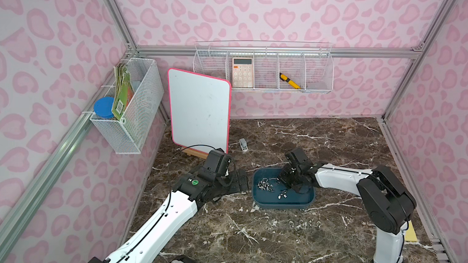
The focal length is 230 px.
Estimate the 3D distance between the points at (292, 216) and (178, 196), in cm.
51.5
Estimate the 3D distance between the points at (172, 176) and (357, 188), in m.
0.794
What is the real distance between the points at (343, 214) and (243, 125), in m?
0.637
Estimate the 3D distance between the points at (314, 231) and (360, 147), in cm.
47.8
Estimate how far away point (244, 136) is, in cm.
115.9
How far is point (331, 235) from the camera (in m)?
0.847
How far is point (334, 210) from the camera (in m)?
0.909
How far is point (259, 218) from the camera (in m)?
0.889
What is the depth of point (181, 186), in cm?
53.8
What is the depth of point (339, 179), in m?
0.618
